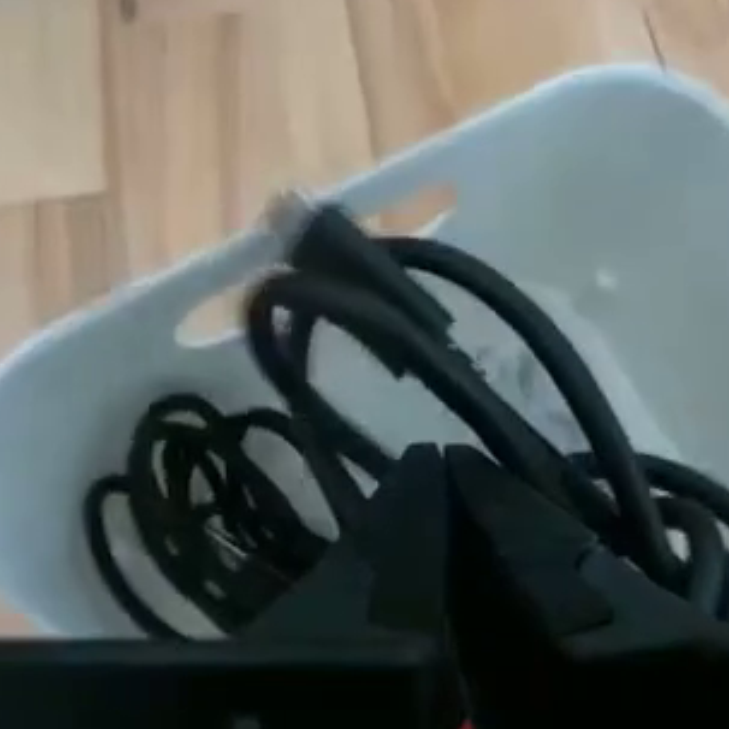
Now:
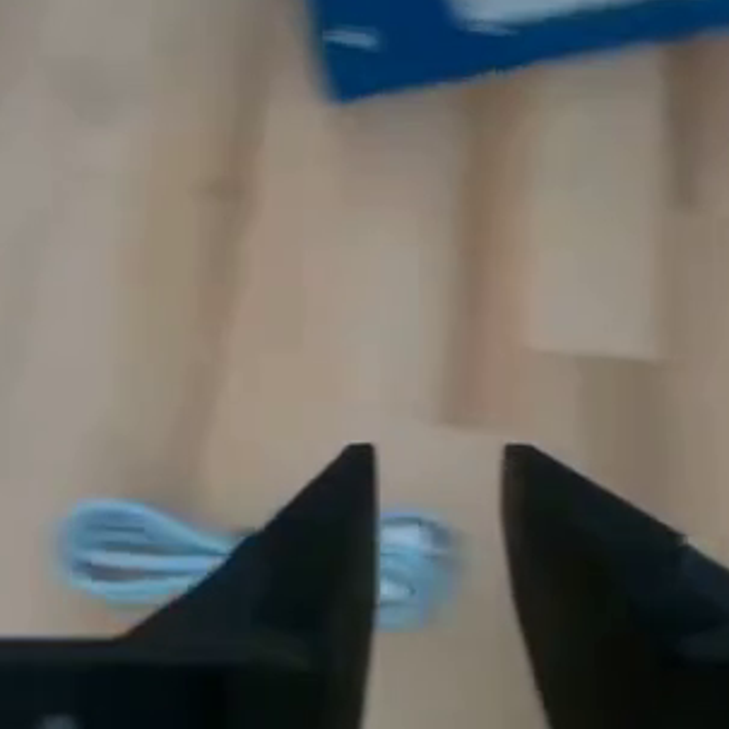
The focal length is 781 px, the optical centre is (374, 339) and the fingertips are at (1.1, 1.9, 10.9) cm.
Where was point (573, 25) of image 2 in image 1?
out of view
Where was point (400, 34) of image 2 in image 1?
out of view
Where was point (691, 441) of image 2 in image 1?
[143, 268]
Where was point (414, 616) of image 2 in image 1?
out of view
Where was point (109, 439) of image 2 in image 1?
out of view
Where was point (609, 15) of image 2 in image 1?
out of view
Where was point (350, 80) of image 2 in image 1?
out of view
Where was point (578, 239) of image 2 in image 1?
[3, 74]
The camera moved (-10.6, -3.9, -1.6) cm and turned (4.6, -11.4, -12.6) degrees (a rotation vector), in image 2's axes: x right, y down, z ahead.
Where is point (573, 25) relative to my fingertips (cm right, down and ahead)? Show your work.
Same point in image 1: out of view, so can't triangulate
Depth ≈ 25.6 cm
Right of the camera = (x - centre x) * depth / focal length = (573 - 374) * 25.6 / 781 = 6.5 cm
Down from the camera = (y - centre y) * depth / focal length = (25 - 339) * 25.6 / 781 = -10.3 cm
From the fingertips = (right, down, depth) - fingertips = (6.5, -10.3, 25.6) - (1.1, 1.9, 10.9) = (5.4, -12.2, 14.7) cm
Between the fingers? no
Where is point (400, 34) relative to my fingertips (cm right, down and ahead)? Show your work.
Same point in image 1: out of view, so can't triangulate
Depth ≈ 24.3 cm
Right of the camera = (x - centre x) * depth / focal length = (400 - 374) * 24.3 / 781 = 0.8 cm
Down from the camera = (y - centre y) * depth / focal length = (34 - 339) * 24.3 / 781 = -9.5 cm
From the fingertips = (right, down, depth) - fingertips = (0.8, -9.5, 24.3) - (1.1, 1.9, 10.9) = (-0.3, -11.4, 13.4) cm
Between the fingers? no
